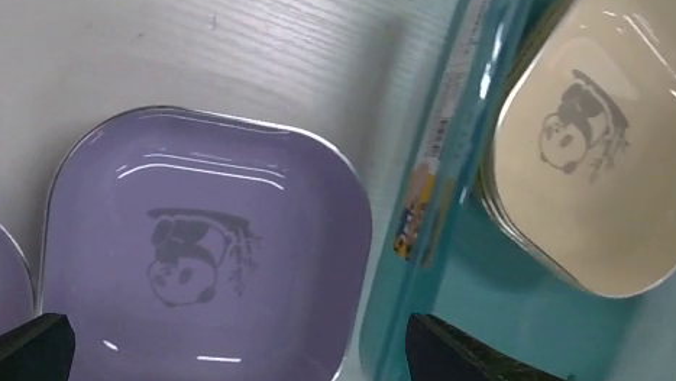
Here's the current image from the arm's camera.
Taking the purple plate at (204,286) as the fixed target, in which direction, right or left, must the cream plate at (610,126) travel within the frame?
left

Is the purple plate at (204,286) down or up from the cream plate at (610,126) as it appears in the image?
down

